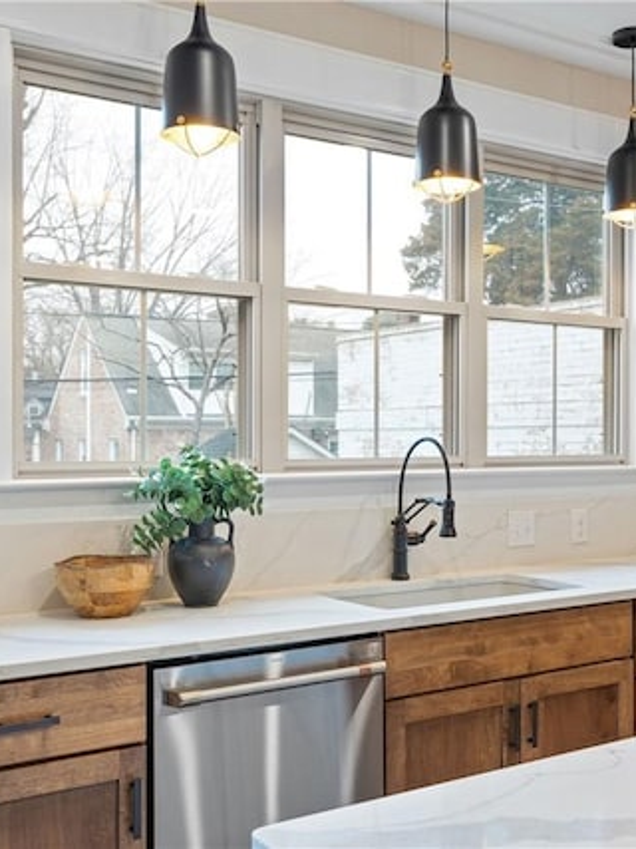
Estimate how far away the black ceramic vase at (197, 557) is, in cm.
252.1
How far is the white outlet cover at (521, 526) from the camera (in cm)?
336.3
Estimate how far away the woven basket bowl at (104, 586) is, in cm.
238.5
